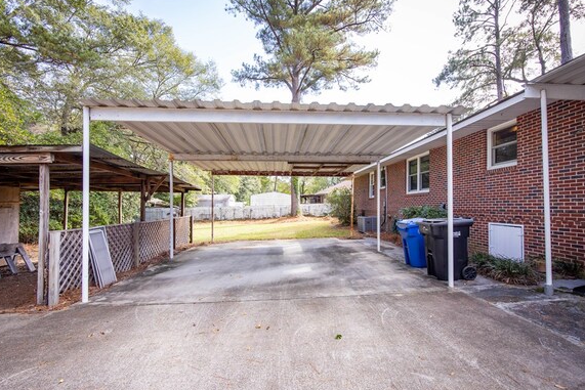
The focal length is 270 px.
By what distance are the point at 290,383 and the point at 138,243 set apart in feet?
19.5

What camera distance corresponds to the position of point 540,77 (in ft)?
12.5

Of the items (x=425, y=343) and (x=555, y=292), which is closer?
(x=425, y=343)

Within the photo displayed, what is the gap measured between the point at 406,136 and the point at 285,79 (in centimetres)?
1184

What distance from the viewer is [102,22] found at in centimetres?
1050

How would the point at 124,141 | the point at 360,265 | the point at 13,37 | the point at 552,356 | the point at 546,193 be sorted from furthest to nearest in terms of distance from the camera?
the point at 124,141 > the point at 13,37 > the point at 360,265 > the point at 546,193 > the point at 552,356

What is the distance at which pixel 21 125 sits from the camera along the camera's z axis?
339 inches

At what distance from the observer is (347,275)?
5269 mm

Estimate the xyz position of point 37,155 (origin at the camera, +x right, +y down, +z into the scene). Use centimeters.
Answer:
(-378, -58, 405)

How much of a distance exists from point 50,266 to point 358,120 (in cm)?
526

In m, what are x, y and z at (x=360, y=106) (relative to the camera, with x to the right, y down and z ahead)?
(1.08, -1.39, 4.29)

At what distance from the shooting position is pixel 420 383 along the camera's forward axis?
81.4 inches

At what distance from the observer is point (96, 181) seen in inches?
288

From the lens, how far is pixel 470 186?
697 cm

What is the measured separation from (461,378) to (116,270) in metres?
6.34

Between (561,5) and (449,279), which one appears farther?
(561,5)

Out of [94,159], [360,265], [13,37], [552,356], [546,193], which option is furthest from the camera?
[13,37]

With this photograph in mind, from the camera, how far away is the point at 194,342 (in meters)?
2.79

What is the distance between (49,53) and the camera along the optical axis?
8585 millimetres

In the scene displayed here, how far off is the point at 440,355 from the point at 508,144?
5540mm

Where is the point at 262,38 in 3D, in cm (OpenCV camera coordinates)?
(-158, -846, 1480)

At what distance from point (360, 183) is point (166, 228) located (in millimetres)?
10921

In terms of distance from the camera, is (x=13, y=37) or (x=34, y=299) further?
(x=13, y=37)
